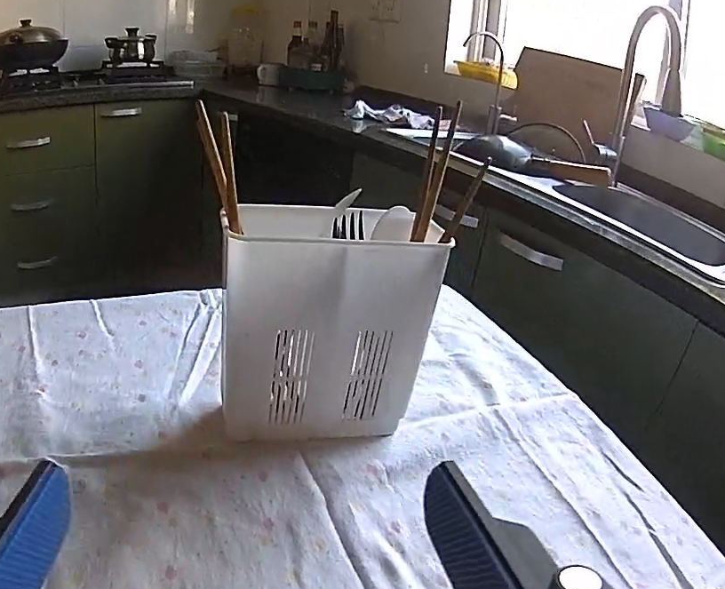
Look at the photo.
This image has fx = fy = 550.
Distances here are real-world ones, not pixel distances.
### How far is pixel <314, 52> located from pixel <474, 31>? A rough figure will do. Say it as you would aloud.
Two feet

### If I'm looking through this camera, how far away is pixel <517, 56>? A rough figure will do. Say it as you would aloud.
Five feet

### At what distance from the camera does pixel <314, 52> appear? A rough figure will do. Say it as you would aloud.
Six feet

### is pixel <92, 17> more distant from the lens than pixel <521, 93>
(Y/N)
Y

